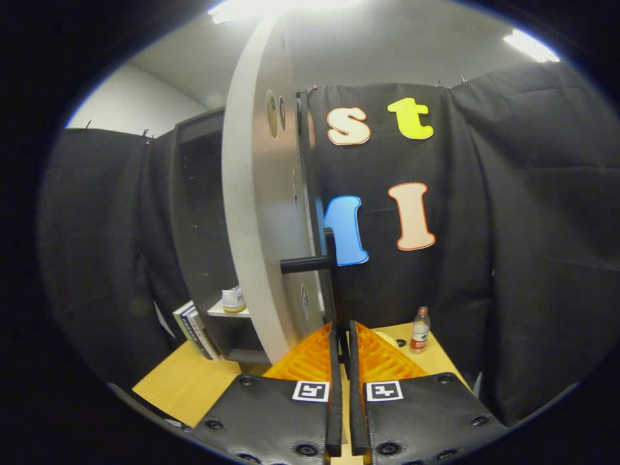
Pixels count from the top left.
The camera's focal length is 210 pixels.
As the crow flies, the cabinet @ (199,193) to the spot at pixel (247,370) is 68.6 cm.
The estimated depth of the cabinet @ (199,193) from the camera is 59.6 cm.
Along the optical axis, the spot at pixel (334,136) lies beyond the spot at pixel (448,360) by 31.8 cm.
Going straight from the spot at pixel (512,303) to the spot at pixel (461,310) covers 25.5 cm.
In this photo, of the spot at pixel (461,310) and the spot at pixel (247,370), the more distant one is the spot at pixel (461,310).
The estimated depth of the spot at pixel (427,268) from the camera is 74.0 cm.
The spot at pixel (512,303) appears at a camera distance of 47.2 cm.
